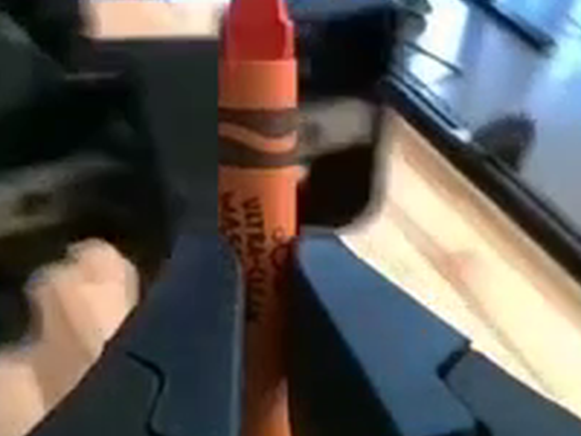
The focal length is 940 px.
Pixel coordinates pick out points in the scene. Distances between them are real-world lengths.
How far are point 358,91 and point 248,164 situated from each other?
0.102 m

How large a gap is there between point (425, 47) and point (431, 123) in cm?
247.3

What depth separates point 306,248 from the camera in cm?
9.9

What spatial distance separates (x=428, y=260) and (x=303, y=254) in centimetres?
53.0

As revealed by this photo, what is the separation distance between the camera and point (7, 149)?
0.166 m

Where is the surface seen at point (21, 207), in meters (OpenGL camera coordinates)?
(-0.048, 0.002, -0.166)

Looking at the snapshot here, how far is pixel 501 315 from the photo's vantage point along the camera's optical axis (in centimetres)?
59.3

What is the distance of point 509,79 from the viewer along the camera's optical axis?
3.109 metres

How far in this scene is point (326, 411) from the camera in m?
0.082

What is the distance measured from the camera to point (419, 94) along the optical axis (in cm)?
77.7

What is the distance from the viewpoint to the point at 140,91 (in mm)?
155

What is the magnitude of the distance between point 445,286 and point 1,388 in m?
0.282

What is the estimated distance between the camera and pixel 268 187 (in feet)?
0.333

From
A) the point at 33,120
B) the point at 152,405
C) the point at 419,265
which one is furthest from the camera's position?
the point at 419,265

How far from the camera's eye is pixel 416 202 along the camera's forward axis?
671 mm

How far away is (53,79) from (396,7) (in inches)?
2.72

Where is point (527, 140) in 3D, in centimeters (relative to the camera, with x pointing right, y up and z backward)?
(18.0, 6.2, -74.5)

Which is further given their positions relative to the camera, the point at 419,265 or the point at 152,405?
the point at 419,265

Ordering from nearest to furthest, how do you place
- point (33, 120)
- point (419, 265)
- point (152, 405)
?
point (152, 405) < point (33, 120) < point (419, 265)

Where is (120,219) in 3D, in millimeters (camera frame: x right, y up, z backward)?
(-32, 0, -174)

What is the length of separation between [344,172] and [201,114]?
6.4 cm
